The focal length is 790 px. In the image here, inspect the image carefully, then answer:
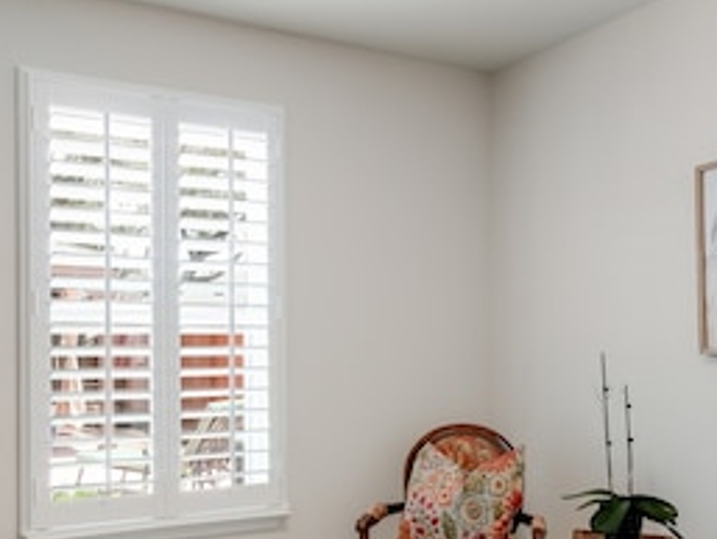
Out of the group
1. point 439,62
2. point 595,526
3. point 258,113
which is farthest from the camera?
point 439,62

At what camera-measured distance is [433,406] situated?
3687mm

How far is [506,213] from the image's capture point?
3.91 meters

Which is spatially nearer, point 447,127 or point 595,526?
point 595,526

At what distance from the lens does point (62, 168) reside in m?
2.77

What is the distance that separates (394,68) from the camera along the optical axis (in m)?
3.74

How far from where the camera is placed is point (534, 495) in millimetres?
3631

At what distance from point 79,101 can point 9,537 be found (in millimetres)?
1570

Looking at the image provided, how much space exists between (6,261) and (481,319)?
2212mm

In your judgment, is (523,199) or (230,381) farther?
(523,199)

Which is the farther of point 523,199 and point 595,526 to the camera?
point 523,199

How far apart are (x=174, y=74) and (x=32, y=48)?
53cm

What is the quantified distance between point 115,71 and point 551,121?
1890 mm

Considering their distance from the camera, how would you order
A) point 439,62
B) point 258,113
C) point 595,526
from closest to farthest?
point 595,526 → point 258,113 → point 439,62

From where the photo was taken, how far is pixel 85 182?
2.80 m

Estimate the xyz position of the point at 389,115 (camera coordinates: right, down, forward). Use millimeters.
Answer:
(108, -668, 3697)

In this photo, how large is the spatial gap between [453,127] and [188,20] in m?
1.37

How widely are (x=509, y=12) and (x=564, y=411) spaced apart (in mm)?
1646

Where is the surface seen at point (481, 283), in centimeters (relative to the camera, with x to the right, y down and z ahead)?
(56, 8, 393)

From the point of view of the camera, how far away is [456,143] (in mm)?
3912

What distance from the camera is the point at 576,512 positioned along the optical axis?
3.47m

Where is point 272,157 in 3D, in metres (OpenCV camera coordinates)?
(-0.37, -0.44, 3.30)

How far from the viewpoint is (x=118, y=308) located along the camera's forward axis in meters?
2.81
